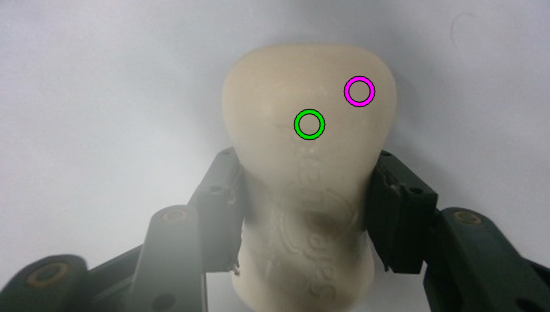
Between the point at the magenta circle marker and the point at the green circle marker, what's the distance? 0.6 in.
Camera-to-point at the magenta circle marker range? 2.6 in.
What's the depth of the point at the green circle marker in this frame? 2.6 in.
